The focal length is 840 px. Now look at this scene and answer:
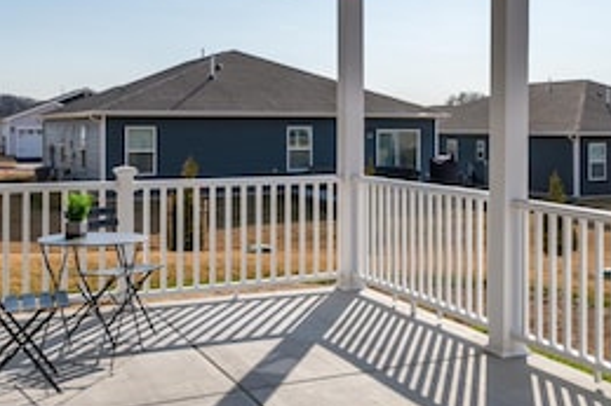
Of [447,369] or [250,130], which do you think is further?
[250,130]

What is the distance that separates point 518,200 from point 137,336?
2633mm

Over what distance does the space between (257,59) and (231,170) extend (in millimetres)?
3122

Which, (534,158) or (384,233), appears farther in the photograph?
(534,158)

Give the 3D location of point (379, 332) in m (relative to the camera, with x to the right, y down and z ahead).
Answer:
(0.51, 0.86, 5.67)

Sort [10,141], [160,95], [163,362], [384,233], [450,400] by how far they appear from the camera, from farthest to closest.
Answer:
[10,141], [160,95], [384,233], [163,362], [450,400]

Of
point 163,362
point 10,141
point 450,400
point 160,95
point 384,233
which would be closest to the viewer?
point 450,400

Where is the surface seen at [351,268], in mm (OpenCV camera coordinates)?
(401, 538, 7047)

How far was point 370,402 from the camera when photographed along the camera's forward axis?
4.25 meters

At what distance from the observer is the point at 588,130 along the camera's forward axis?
779 inches

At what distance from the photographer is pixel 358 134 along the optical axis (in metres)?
7.07

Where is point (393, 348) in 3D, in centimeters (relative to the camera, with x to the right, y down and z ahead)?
(56, 90, 527)

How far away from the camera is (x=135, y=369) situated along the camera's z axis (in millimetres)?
5035

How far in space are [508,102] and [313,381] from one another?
1963 mm

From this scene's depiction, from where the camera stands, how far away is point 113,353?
5399 millimetres

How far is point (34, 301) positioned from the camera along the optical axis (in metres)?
4.91

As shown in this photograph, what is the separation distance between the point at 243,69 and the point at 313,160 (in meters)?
2.77

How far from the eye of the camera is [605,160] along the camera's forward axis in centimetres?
2046

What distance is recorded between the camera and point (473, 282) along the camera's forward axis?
18.0ft

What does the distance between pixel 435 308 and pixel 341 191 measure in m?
1.48

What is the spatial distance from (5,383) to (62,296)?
520 millimetres

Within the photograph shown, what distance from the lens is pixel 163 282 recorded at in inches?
270

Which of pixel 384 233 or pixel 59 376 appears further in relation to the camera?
pixel 384 233
